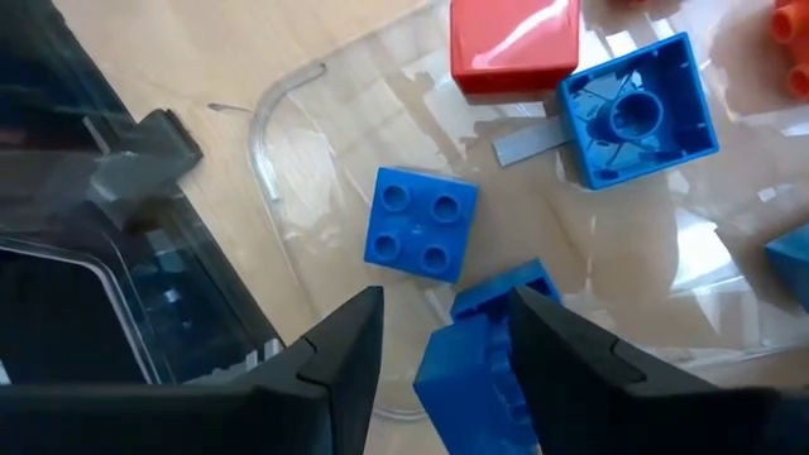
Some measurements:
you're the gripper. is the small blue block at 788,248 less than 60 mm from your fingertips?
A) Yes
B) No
B
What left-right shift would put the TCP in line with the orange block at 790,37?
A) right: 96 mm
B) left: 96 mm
A
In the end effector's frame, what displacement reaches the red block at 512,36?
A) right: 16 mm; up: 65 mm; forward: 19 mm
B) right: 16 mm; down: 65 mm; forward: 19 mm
A
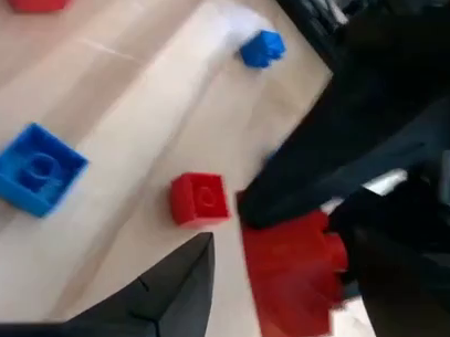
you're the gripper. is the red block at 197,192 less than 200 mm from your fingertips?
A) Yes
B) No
A
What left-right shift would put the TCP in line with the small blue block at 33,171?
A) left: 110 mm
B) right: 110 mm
A
